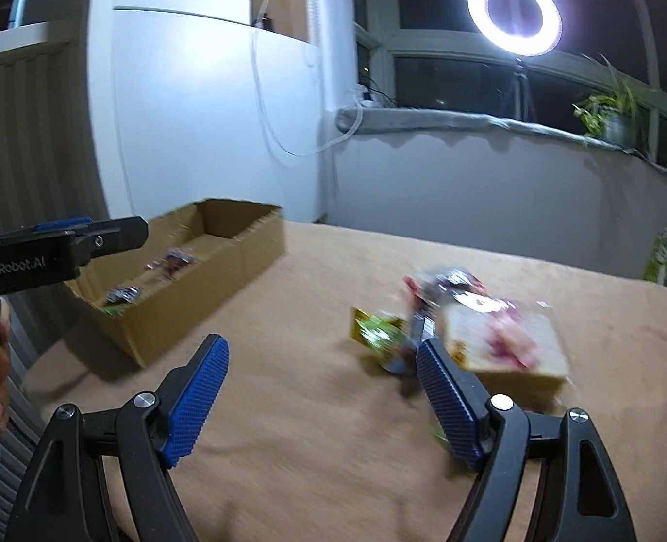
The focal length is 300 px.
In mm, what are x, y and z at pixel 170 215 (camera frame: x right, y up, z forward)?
(-237, 79, 385)

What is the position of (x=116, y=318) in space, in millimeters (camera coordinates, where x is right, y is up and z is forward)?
(-163, -37, 181)

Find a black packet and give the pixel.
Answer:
(122, 295)

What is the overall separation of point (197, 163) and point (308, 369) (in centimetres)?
38.2

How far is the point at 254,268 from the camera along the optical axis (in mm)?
336

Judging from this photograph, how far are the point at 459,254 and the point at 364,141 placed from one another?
52.5 centimetres

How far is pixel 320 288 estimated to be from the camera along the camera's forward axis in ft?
1.056

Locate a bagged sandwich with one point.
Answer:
[503,344]

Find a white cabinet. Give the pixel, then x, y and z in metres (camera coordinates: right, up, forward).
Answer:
(202, 115), at (-0.213, 0.254, 0.410)

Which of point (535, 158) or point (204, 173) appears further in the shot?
point (535, 158)

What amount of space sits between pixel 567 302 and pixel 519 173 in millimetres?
513

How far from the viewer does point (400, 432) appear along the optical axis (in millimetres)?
169

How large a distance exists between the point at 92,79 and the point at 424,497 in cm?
49.4

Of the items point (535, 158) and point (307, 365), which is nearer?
point (307, 365)

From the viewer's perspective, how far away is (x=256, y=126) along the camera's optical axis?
1.770 ft

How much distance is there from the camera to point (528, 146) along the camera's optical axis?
0.601 m

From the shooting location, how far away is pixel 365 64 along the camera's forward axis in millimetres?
1184

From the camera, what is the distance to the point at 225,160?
487 millimetres

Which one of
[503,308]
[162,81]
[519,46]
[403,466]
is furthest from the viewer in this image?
[519,46]

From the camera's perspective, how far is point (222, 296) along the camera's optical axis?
0.966 ft

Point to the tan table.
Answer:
(319, 465)

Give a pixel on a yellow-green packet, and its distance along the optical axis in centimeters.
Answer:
(377, 331), 22.3 centimeters
